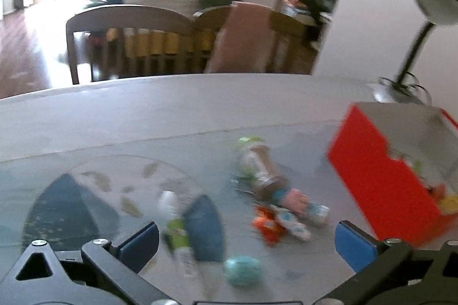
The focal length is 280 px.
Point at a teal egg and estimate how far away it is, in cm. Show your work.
Location: (242, 269)
Edges: (223, 271), (262, 271)
Size in pixels = 262 - 223 = 39 px
Real size: about 4.0 cm
Depth = focal length * real size / size in pixels = 280 * 4.0 / 39 = 28.7 cm
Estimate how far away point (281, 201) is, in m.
0.337
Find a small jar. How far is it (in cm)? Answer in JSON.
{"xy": [260, 166], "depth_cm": 34.8}
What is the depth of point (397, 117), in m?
0.449
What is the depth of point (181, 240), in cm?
28.1
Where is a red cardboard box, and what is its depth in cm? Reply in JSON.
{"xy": [374, 177], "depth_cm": 35.2}
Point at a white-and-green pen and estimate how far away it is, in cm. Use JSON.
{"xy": [175, 237], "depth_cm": 28.2}
